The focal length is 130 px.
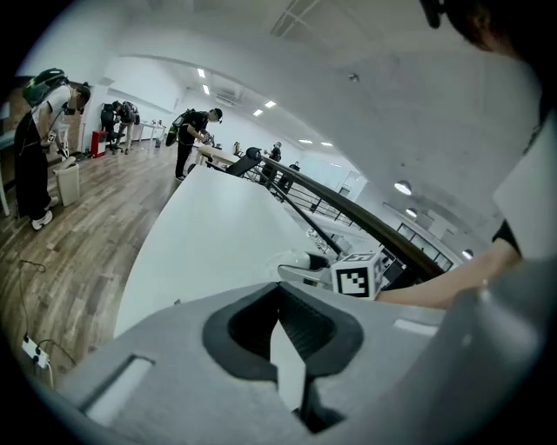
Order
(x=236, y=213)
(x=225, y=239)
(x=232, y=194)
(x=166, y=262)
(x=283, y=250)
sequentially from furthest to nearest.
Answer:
1. (x=232, y=194)
2. (x=236, y=213)
3. (x=283, y=250)
4. (x=225, y=239)
5. (x=166, y=262)

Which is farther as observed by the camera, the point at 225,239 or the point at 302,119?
the point at 302,119

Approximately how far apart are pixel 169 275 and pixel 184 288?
4.1 centimetres

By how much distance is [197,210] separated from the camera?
1.345ft

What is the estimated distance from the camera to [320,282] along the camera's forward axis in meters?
0.21

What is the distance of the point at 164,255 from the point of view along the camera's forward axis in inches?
8.69

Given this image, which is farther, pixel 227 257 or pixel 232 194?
pixel 232 194

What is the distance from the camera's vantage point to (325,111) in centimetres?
240.5

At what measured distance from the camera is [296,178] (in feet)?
3.30

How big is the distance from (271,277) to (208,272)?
15.1 centimetres

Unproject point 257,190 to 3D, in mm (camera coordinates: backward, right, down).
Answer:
(-948, -149, -220)

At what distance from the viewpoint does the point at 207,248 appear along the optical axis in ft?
0.99

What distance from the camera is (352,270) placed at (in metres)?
0.18

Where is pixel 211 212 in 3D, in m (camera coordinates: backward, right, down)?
(-0.443, -0.235, -0.029)

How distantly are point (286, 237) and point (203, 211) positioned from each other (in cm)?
33.5

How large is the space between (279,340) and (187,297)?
0.591ft

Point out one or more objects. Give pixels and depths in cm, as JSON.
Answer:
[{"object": "cup", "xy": [300, 260], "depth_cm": 30.0}]

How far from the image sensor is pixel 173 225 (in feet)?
0.98
